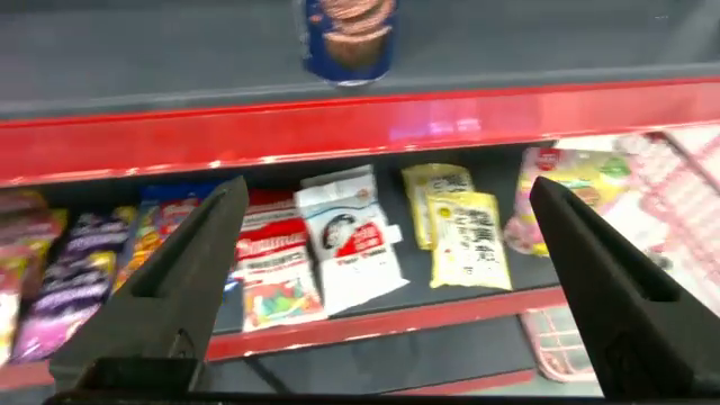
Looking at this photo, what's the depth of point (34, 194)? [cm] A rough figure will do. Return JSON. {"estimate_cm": 67}
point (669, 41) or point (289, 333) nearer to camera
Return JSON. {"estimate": "point (669, 41)"}
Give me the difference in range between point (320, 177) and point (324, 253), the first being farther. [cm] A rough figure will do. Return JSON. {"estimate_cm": 11}
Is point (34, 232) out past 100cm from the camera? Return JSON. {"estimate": false}
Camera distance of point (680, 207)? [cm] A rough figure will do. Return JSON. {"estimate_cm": 57}
